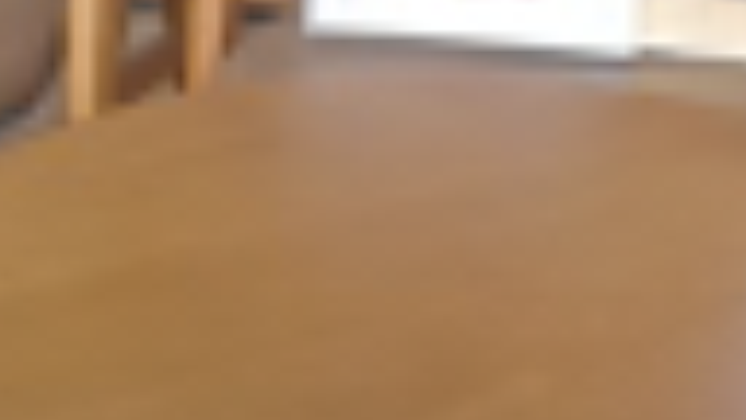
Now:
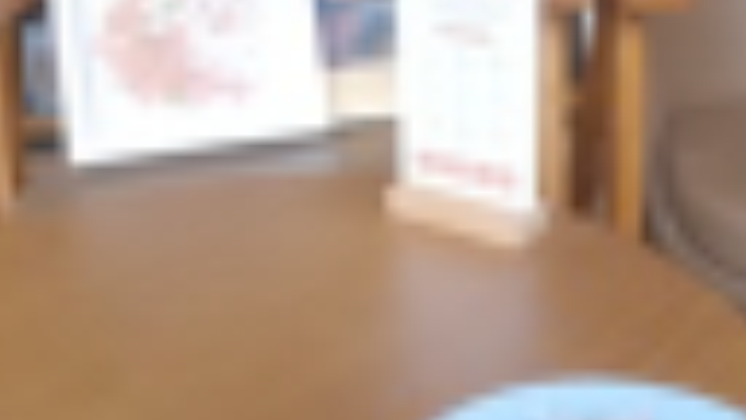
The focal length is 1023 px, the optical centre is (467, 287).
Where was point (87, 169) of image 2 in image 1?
[324, 37]
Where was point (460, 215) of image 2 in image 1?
out of view
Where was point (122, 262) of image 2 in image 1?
[450, 171]
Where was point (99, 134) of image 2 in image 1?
out of view
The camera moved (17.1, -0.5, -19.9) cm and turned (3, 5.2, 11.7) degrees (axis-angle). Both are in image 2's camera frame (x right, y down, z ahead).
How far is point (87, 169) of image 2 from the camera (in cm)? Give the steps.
Match in image 1: (324, 37)
Lens distortion: too large to triangulate
Depth by eye ≈ 101.1 cm
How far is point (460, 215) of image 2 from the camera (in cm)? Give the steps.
Match in image 1: out of view, so can't triangulate
Depth by eye ≈ 67.6 cm
